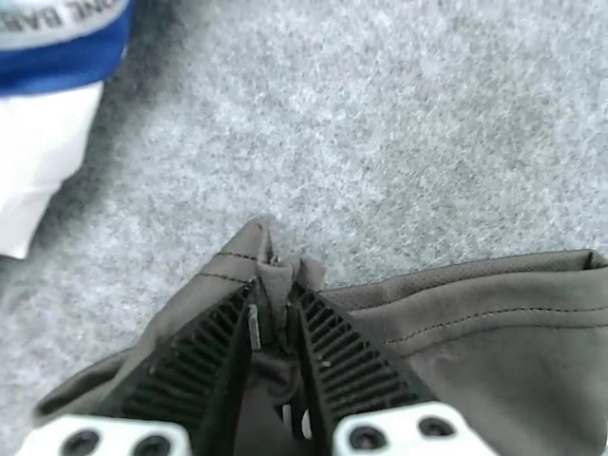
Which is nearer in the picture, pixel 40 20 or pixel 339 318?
pixel 40 20

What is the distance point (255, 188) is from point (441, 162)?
0.192ft

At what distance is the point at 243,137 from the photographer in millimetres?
122

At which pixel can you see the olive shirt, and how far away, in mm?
(456, 323), 137 mm

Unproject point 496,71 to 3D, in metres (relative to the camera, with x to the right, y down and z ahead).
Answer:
(0.062, -0.046, 0.133)

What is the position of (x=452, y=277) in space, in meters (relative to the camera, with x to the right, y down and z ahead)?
(0.050, 0.017, 0.136)

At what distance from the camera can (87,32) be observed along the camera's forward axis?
8.8 cm

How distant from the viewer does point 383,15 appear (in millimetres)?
124

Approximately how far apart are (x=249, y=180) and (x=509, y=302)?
3.56 inches

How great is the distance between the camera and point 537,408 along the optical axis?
5.69 inches

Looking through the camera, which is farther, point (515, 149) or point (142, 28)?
point (515, 149)

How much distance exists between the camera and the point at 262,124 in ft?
0.402

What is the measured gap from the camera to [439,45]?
0.128m

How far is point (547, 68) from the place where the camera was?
0.445 ft

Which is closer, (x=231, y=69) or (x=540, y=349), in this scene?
(x=231, y=69)

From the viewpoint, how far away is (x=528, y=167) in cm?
14.1

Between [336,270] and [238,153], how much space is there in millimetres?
46

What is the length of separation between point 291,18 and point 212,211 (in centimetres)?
5.8
